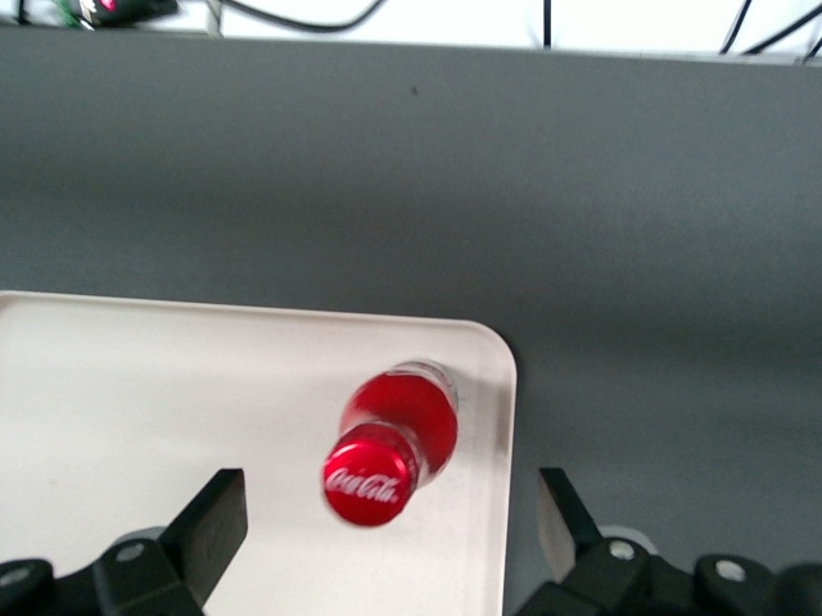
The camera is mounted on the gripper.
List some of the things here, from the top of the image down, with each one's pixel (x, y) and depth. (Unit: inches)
- white plastic tray: [114, 413], 13.5 in
- red coca-cola bottle: [398, 430], 6.6 in

